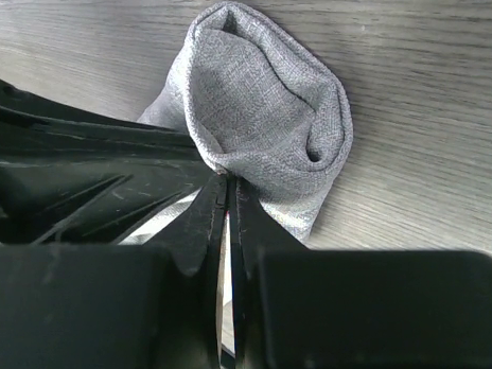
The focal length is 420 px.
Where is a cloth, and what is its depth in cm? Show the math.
Location: (263, 110)
Edge pixels: (220, 170), (308, 51)
Apparent size = √((308 − 220)² + (170 − 51)²) = 148 px
Real size ≈ 4.8 cm
Depth = focal length × real size / apparent size = 420 × 4.8 / 148 = 13.6 cm
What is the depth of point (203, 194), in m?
0.118
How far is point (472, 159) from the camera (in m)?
0.117
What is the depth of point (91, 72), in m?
0.250
